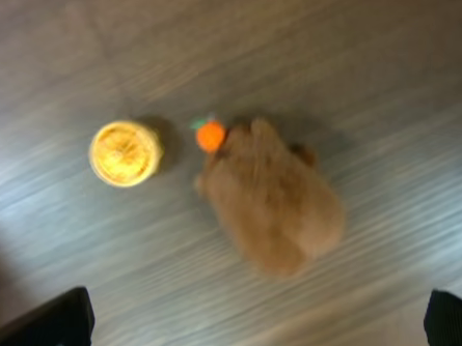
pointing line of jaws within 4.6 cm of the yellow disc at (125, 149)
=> no
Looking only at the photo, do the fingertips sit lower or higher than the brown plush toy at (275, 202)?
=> lower
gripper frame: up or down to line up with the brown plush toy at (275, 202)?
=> down
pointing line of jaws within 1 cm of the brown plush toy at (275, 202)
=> no
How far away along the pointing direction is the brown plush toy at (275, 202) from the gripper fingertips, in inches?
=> 4.5 in
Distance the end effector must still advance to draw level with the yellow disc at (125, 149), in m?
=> 0.178 m
